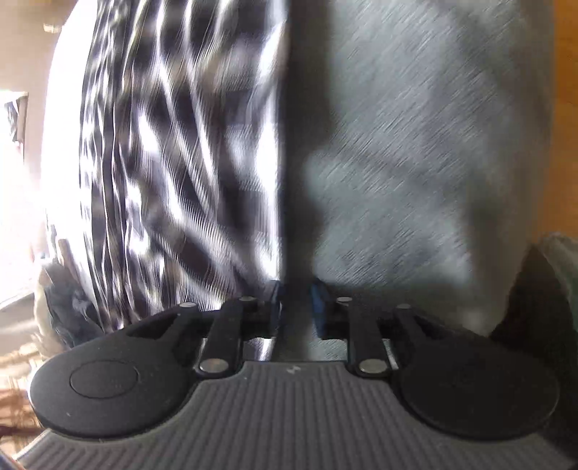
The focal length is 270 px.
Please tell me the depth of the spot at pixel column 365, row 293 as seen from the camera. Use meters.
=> Looks like 0.125 m.
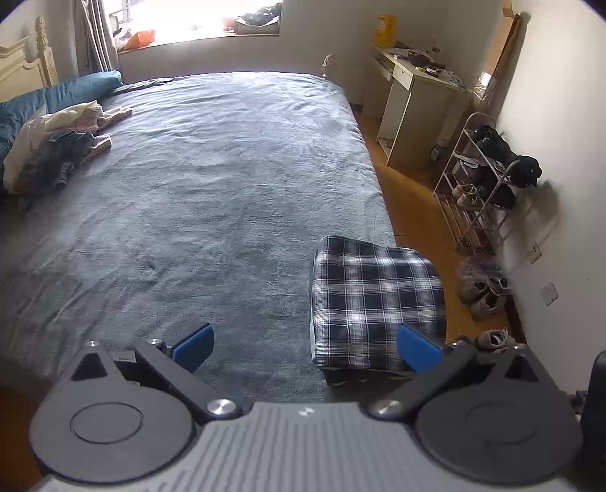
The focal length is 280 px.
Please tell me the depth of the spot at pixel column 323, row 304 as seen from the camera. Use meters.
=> Looks like 0.495 m.
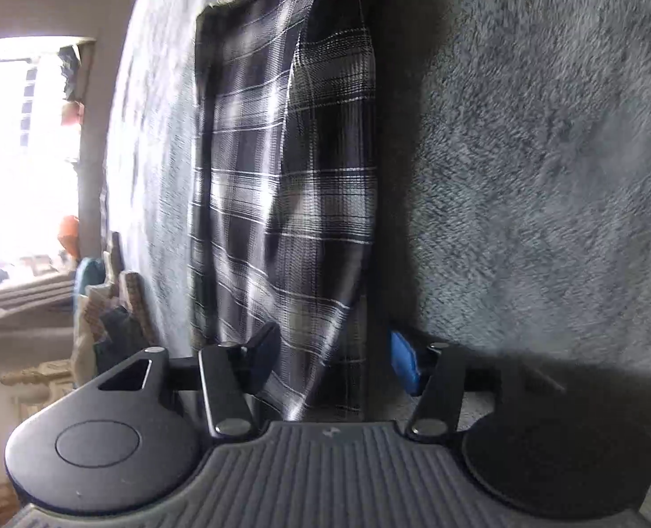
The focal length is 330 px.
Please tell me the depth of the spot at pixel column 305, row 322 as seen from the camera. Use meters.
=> Looks like 0.142 m.
